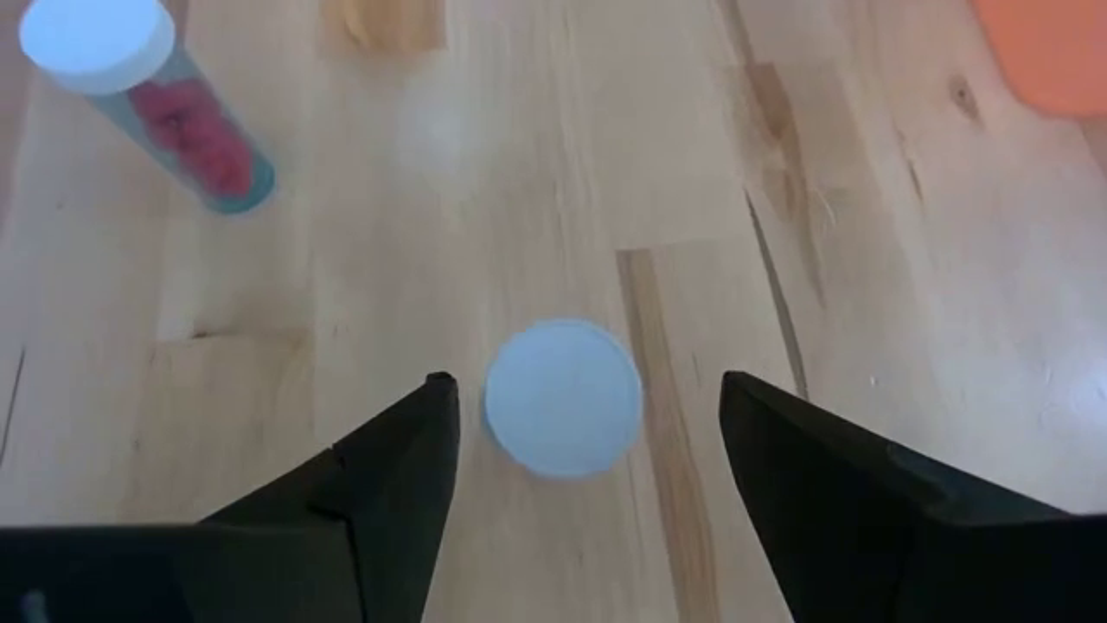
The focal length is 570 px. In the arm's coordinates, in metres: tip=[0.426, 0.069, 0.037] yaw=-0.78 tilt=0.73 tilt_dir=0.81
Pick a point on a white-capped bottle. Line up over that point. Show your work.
White-capped bottle: at (561, 397)
Where the gripper would land: (604, 402)
Error right in the picture ≈ -0.009 m
Error up in the picture ≈ -0.003 m
Picture right, in the arm's axes = (cos(yaw), sin(yaw)) = (cos(-0.78), sin(-0.78)) = (0.711, -0.703)
Picture up, in the arm's axes = (-sin(yaw), cos(yaw)) = (0.703, 0.711)
Move = error right × picture right + error up × picture up = -0.009 × (0.711, -0.703) + (-0.003) × (0.703, 0.711) = (-0.009, 0.004) m
Target = tip + move = (0.426, 0.069) + (-0.009, 0.004) = (0.417, 0.073) m
Distance to move = √((-0.009)² + 0.004²) = 0.010 m
Already lined up (within 0.02 m)? 0.010 < 0.02, so yes
